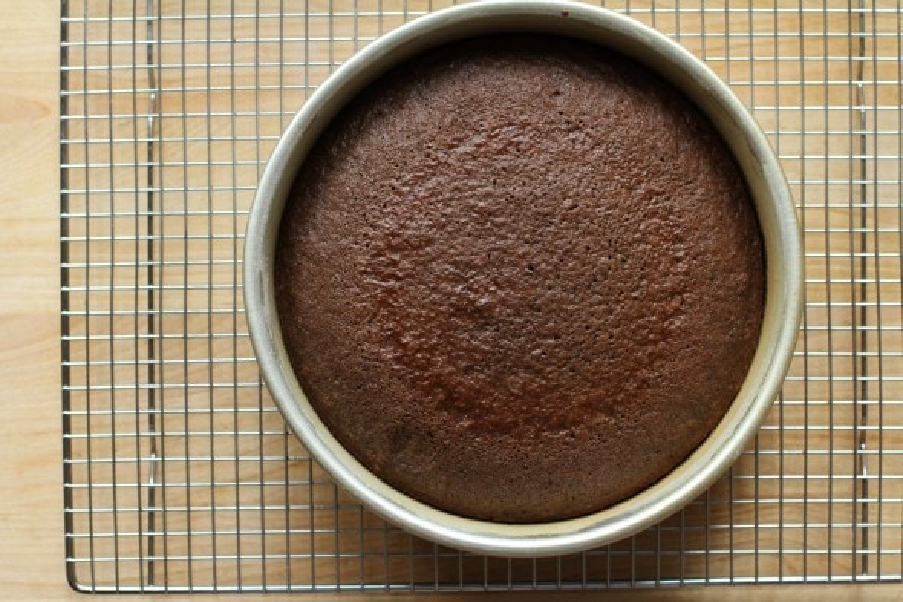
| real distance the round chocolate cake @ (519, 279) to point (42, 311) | 255 mm. |
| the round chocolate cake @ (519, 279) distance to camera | 737 mm. |
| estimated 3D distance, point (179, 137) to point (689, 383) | 282 mm. |
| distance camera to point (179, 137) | 822 mm. |
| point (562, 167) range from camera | 739 mm. |
